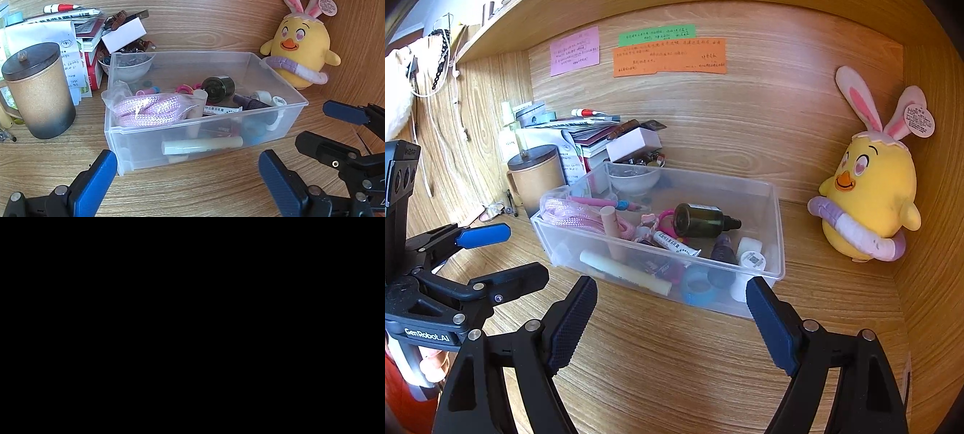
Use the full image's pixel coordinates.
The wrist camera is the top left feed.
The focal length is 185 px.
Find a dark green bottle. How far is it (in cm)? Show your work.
Pixel: (218, 87)
Edge pixels: (213, 76), (224, 99)
Size in the image = sqrt((224 - 213)^2 + (99 - 76)^2) = 25 px
Real size: about 3.8 cm
Distance from the camera = focal length * real size / size in the image = 185 * 3.8 / 25 = 28.1 cm
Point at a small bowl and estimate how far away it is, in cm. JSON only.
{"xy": [132, 69], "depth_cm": 28.7}
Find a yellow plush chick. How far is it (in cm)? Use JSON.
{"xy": [302, 47], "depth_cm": 32.1}
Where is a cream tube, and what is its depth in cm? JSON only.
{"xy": [203, 145], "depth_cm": 20.4}
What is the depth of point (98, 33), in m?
0.27
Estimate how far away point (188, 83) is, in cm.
33.5
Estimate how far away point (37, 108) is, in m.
0.17
